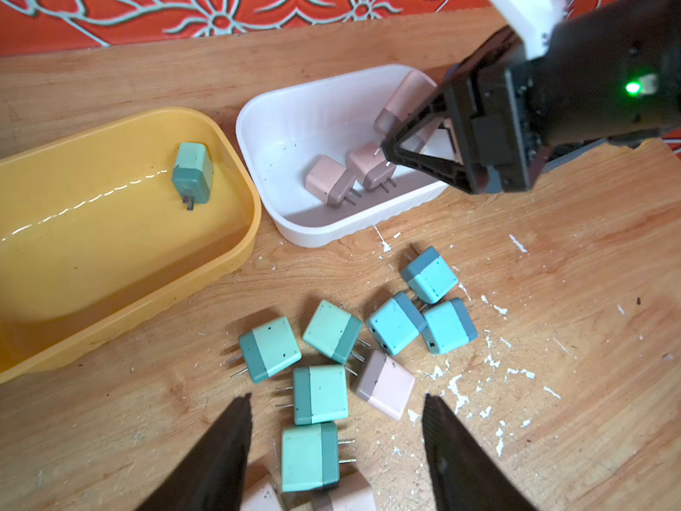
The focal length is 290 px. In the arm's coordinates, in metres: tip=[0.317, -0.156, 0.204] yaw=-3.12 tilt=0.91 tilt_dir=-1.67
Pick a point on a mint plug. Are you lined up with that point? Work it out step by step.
Mint plug: pixel (310, 456)
Spot straight below the gripper: (306, 395)
Gap right in the picture ≈ 0.005 m
Gap up in the picture ≈ -0.040 m
Picture right, in the arm's axes = (cos(yaw), sin(yaw)) = (cos(-3.12), sin(-3.12)) = (-1.000, -0.022)
Picture up, in the arm's axes = (-sin(yaw), cos(yaw)) = (0.022, -1.000)
Move = gap right * picture right + gap up * picture up = 0.005 * (-1.000, -0.022) + (-0.040) * (0.022, -1.000) = (-0.006, 0.040) m
Target = tip + move = (0.317, -0.156) + (-0.006, 0.040) = (0.311, -0.116) m
Length of the move = sqrt((-0.006)^2 + 0.040^2) = 0.040 m
Lined up (within 0.02 m)? 0.040 >= 0.02, so no
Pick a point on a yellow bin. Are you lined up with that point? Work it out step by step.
Yellow bin: pixel (240, 248)
Spot straight below the gripper: (306, 395)
Gap right in the picture ≈ -0.060 m
Gap up in the picture ≈ 0.105 m
Picture right, in the arm's axes = (cos(yaw), sin(yaw)) = (cos(-3.12), sin(-3.12)) = (-1.000, -0.022)
Picture up, in the arm's axes = (-sin(yaw), cos(yaw)) = (0.022, -1.000)
Move = gap right * picture right + gap up * picture up = -0.060 * (-1.000, -0.022) + 0.105 * (0.022, -1.000) = (0.062, -0.104) m
Target = tip + move = (0.317, -0.156) + (0.062, -0.104) = (0.379, -0.260) m
Length of the move = sqrt(0.062^2 + (-0.104)^2) = 0.121 m
Lined up (within 0.02 m)? 0.121 >= 0.02, so no
